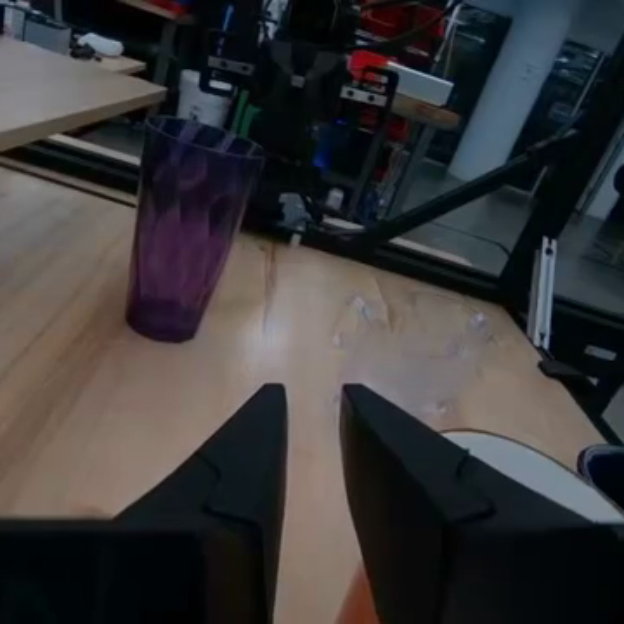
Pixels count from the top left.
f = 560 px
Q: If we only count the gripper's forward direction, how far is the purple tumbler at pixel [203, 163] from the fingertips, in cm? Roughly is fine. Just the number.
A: 29
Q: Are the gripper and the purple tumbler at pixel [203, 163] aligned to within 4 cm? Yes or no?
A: No
